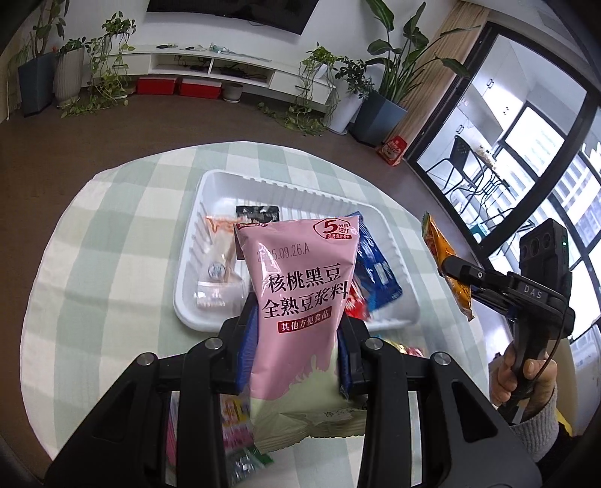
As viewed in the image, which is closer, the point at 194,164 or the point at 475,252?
the point at 194,164

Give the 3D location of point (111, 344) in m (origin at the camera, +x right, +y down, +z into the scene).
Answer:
(-0.151, 0.087, 0.136)

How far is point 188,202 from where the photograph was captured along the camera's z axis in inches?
10.44

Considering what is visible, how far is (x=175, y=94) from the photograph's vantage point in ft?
4.87

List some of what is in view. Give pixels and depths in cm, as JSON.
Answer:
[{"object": "pink bag", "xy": [301, 289], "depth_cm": 10.6}, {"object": "long orange packet", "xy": [462, 294], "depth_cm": 15.9}, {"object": "round checked tabletop", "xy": [113, 240], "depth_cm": 19.2}]

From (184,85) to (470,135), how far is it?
128.93 inches

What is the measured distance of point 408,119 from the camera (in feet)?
6.50

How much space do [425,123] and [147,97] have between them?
2782 millimetres

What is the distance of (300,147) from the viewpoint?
5.093ft

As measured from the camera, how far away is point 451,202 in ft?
6.91

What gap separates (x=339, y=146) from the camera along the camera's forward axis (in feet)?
6.04

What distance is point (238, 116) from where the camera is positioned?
60.63 inches

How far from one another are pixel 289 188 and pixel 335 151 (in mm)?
1596

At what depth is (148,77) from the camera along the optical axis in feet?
4.08

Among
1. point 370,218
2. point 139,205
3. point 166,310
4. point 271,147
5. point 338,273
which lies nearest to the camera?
point 338,273

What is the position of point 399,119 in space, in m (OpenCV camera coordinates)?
(1.057, -1.198, 1.887)

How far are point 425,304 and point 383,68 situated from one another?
2.37 meters

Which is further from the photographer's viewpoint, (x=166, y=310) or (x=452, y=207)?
(x=452, y=207)
